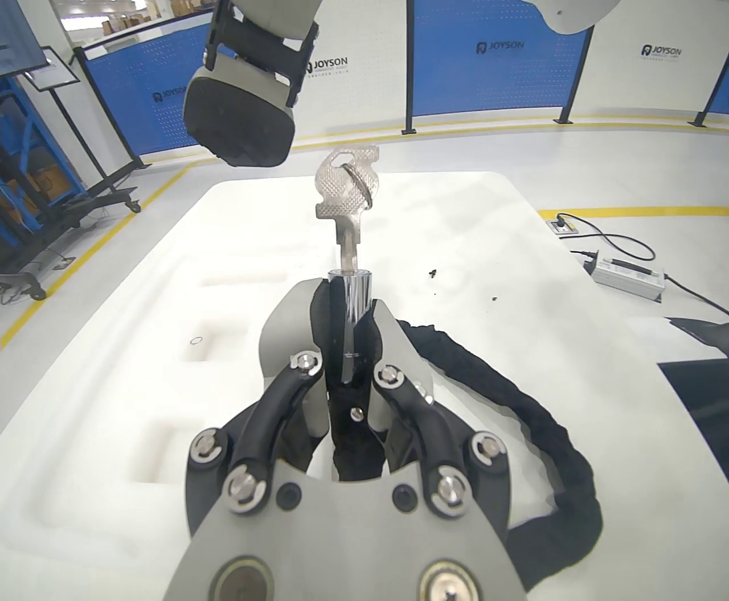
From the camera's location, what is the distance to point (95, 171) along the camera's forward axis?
248.0cm

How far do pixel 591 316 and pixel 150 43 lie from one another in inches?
141.90

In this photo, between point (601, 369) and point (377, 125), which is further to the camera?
point (377, 125)

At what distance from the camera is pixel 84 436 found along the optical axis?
182 mm

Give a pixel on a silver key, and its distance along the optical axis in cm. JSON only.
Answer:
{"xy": [345, 188], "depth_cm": 10.1}

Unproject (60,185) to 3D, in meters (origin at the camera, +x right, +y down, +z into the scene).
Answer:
(-2.470, -1.025, 2.135)

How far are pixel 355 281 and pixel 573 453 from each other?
0.634 ft

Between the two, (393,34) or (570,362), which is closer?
(570,362)

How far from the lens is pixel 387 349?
0.09m

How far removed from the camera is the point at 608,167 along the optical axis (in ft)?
5.82

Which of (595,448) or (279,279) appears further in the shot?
(279,279)

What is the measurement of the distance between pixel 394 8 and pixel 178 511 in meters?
3.06

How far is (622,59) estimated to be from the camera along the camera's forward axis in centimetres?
205.8

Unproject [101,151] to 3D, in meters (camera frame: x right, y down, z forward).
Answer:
(-2.506, -1.555, 2.565)

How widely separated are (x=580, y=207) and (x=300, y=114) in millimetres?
2482

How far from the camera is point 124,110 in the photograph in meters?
2.56

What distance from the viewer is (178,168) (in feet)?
9.06

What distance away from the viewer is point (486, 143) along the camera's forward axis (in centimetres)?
228.6
